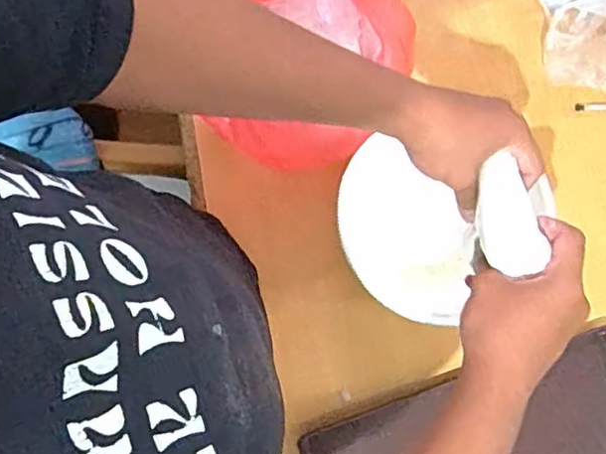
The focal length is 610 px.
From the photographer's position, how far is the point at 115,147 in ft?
2.808

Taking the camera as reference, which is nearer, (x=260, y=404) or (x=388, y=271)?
(x=260, y=404)

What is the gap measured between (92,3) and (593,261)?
0.631 metres

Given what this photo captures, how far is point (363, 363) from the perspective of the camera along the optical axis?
27.40 inches

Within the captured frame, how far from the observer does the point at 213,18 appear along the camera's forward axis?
34.9 cm

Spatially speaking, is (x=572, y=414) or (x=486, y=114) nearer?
(x=486, y=114)

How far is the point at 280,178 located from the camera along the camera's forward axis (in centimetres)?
72.5

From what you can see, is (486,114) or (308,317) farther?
(308,317)

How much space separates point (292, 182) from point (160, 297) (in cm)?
44.2

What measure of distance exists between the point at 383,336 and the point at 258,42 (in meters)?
0.423

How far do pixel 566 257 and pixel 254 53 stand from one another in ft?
0.854

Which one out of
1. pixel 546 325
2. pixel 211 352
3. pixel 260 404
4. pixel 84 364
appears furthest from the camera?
pixel 546 325

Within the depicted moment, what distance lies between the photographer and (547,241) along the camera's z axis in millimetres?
458

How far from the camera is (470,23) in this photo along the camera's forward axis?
0.745 metres

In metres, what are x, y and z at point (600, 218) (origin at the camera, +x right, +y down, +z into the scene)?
(0.353, -0.011, 0.721)

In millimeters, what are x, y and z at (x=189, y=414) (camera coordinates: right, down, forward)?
(-53, 88, 292)

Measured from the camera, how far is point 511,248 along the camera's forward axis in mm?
458

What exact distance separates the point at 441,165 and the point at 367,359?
1.024ft

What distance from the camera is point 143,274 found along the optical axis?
294 millimetres

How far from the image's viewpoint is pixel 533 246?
458 mm

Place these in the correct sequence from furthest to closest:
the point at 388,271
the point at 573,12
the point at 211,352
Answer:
1. the point at 573,12
2. the point at 388,271
3. the point at 211,352

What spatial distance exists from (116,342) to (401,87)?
260 mm

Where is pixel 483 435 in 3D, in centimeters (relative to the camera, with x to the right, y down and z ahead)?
(11.2, 12.9, 38.4)
